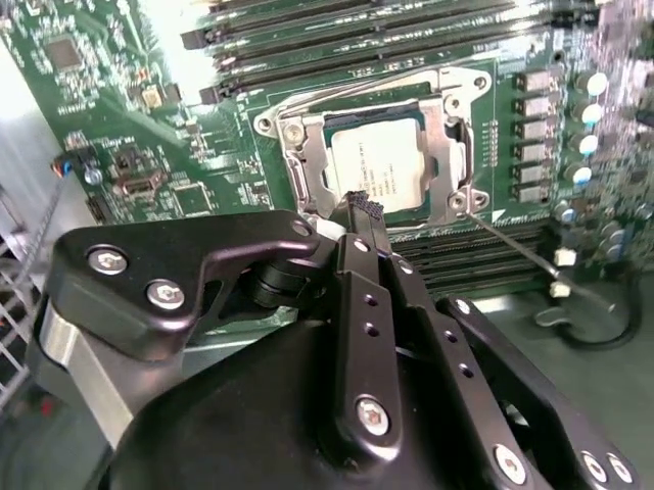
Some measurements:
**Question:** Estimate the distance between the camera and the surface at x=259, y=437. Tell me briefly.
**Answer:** Approximately 6.1 centimeters.

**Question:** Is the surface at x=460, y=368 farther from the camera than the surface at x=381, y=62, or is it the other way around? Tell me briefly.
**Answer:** It would be the surface at x=381, y=62.

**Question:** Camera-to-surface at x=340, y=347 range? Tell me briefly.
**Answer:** 7.7 centimeters from the camera.

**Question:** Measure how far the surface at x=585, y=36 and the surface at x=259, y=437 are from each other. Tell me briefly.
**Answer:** Close to 18.9 centimeters.

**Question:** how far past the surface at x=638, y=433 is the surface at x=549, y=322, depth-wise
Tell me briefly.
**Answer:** by 5.1 centimeters

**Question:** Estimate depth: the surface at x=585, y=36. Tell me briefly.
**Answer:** Maybe 16.1 centimeters.

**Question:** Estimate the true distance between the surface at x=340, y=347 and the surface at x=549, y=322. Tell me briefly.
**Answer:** Estimated: 17.5 centimeters.

